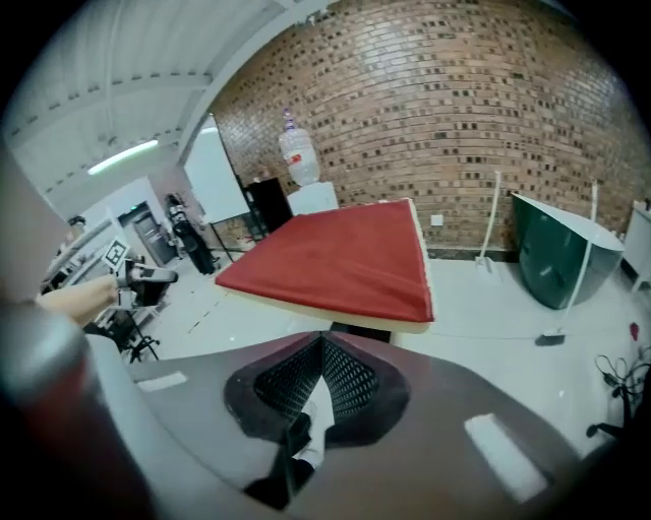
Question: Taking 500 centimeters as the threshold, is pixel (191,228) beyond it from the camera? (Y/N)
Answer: N.

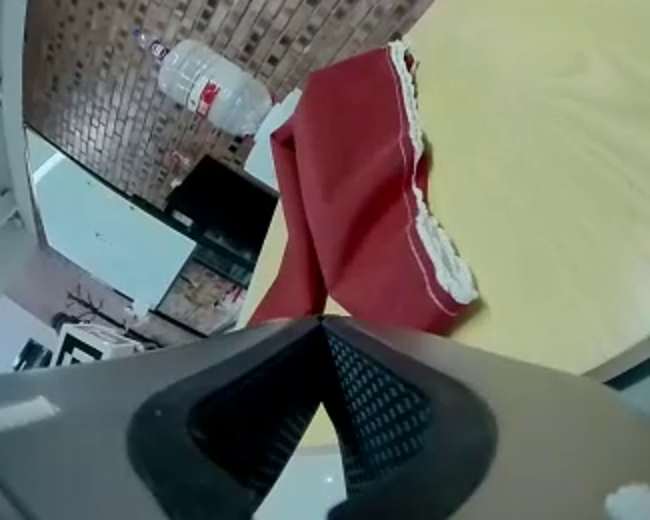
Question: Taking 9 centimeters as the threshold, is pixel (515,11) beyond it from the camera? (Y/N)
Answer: Y.

